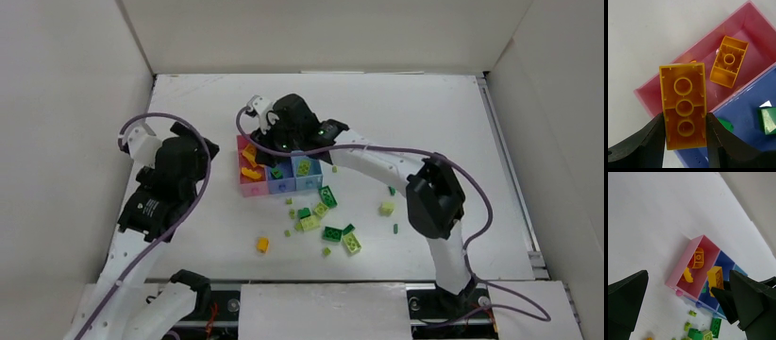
> Which of point (x=614, y=140) or the orange brick at (x=682, y=105) is the shorter distance from the camera?
the orange brick at (x=682, y=105)
> Which of point (x=746, y=154) and point (x=704, y=159) is at the greater distance from the camera?
point (x=704, y=159)
> Which sits closer to the camera, point (x=614, y=38) or point (x=711, y=40), in this frame?
point (x=711, y=40)
> Which is nearer in depth, point (x=736, y=53) or point (x=646, y=49)?
point (x=736, y=53)
> Measure how far point (x=704, y=159) and the orange brick at (x=682, y=105) are from each other.
about 6 inches
